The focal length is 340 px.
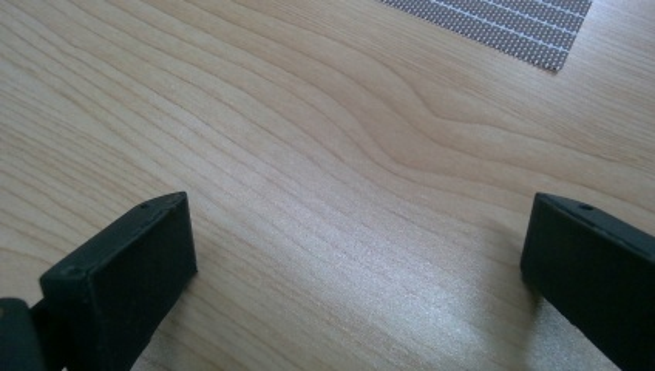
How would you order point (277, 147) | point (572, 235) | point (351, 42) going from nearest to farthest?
point (572, 235) < point (277, 147) < point (351, 42)

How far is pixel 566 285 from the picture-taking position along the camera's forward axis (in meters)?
0.07

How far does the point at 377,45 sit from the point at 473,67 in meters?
0.04

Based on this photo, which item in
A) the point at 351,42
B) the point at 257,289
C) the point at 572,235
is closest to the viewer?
the point at 572,235

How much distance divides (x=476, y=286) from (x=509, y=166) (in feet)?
0.14

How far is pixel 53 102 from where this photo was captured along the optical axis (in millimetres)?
123

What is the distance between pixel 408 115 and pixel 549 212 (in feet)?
0.19

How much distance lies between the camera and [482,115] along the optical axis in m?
0.12

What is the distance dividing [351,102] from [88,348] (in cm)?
10.1

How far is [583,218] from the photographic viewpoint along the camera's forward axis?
6.9 centimetres

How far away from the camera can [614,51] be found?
0.438ft

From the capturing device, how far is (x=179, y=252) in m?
0.08

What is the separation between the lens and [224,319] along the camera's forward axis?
3.53 inches

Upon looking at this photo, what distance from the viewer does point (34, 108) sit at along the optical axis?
0.399 ft

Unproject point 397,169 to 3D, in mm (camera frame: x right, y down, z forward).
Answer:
(23, -5, 110)

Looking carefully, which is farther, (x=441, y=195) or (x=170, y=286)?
(x=441, y=195)

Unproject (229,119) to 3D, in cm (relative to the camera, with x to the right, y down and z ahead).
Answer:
(-3.5, -2.3, 11.9)

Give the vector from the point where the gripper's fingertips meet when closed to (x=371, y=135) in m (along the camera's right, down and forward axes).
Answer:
(0.007, -0.024, 0.004)

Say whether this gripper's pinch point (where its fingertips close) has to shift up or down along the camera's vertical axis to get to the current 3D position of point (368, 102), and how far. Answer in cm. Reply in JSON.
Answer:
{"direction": "up", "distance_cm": 3.6}

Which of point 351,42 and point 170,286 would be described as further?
point 351,42

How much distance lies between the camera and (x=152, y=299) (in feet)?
0.22

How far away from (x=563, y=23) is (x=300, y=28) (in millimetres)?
111

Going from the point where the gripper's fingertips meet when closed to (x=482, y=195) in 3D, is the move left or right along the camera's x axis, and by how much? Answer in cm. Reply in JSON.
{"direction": "right", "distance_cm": 4.0}

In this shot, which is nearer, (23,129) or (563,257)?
(563,257)

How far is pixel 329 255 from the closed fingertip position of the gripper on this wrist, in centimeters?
2.2

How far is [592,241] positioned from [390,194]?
2.07 inches

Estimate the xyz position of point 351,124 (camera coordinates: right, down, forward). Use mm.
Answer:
(9, -21, 118)
